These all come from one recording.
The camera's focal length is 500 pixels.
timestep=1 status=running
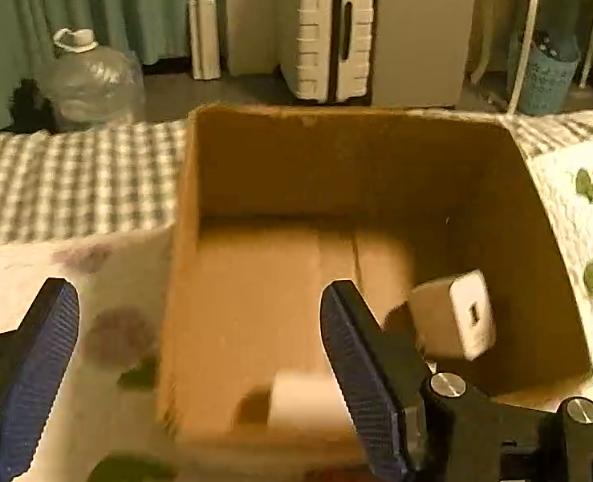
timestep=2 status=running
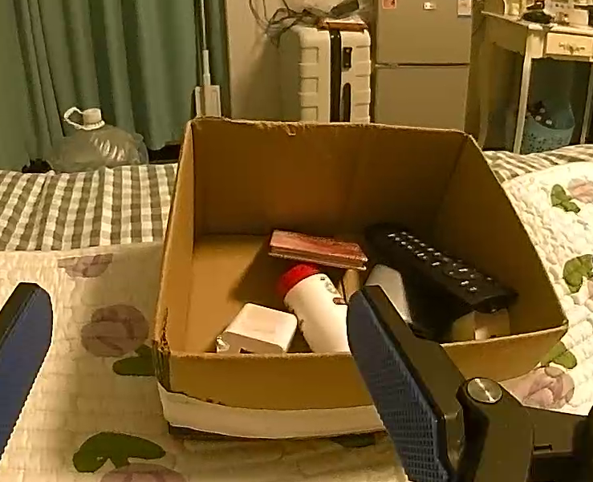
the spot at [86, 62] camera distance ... 1.94 m
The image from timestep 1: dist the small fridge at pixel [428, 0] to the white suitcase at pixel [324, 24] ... 0.41 m
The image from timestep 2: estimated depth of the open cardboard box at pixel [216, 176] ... 0.36 m
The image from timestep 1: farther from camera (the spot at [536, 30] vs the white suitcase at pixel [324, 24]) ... the spot at [536, 30]
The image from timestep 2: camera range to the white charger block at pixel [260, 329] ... 0.30 m
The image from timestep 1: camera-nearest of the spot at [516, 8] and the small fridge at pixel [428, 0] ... the small fridge at pixel [428, 0]
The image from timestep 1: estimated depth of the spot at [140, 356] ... 0.31 m
